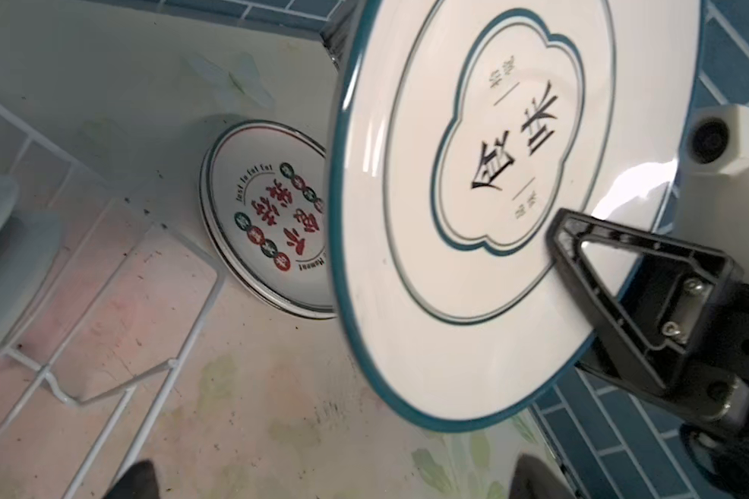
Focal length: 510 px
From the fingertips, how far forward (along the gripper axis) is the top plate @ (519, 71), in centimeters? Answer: ~10 centimeters
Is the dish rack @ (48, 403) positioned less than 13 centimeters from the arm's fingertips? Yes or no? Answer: no
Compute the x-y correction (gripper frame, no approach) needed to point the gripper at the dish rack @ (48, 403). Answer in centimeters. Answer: left by 17 centimeters / down by 16 centimeters
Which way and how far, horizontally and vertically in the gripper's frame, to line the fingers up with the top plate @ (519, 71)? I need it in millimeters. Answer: right by 64 millimeters / up by 43 millimeters
